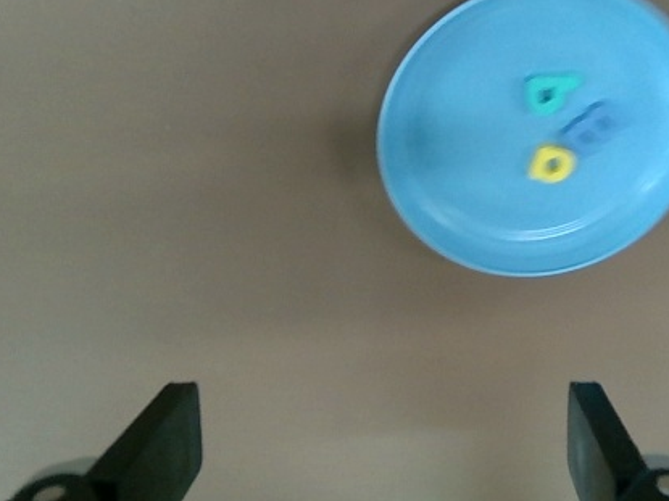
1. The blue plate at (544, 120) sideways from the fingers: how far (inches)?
I'd say 3.3 in right.
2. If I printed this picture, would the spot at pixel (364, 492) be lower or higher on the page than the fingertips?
The spot at pixel (364, 492) is lower in the picture.
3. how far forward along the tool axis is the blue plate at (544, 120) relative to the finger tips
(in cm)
About 23.4 cm along the axis.
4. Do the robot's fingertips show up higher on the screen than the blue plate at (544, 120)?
No.
